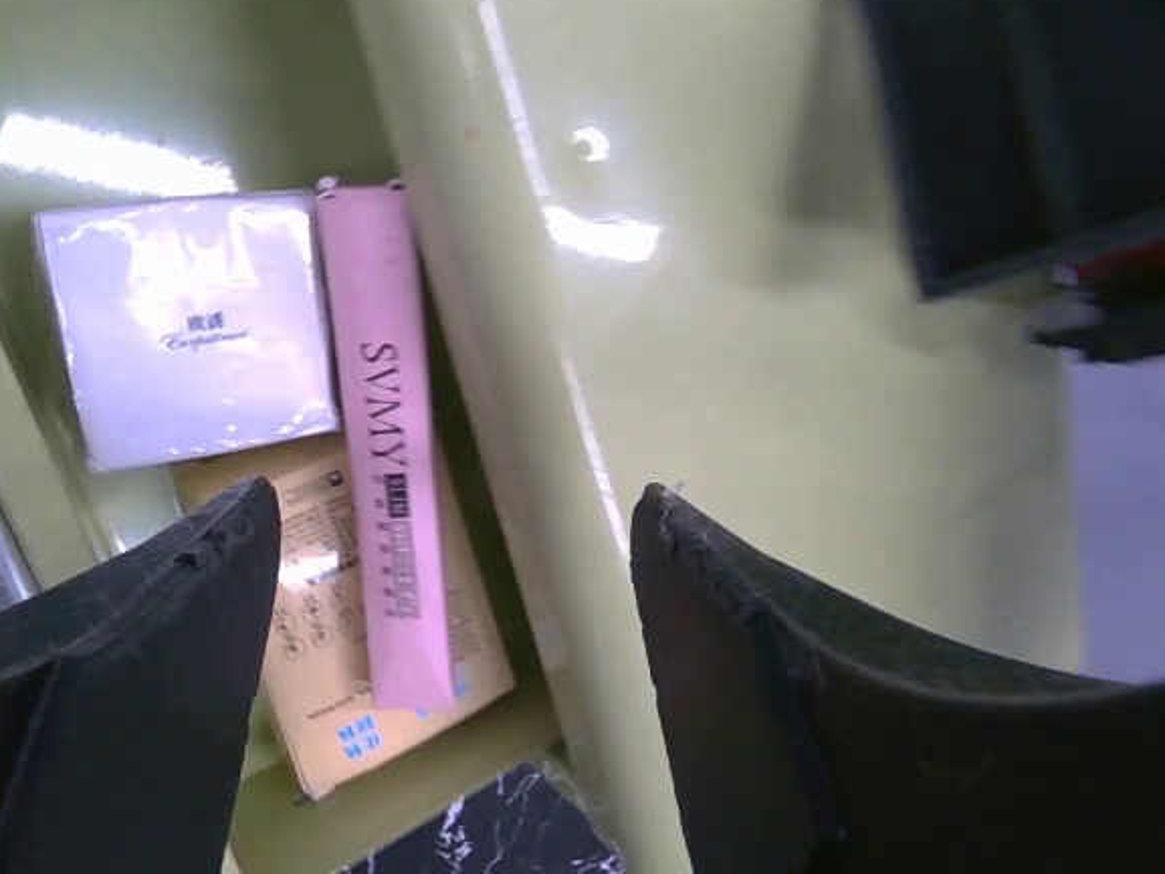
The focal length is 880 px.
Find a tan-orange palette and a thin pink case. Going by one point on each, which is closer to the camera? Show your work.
Tan-orange palette: pixel (313, 602), depth ~ 21.9 cm
Thin pink case: pixel (392, 473), depth ~ 19.7 cm
Depths: 19.7 < 21.9
Closer: thin pink case
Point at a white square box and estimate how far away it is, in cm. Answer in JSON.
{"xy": [188, 328], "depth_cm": 18.3}
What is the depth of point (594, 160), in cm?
16.0
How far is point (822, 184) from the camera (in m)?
0.179
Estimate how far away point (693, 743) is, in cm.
10.8
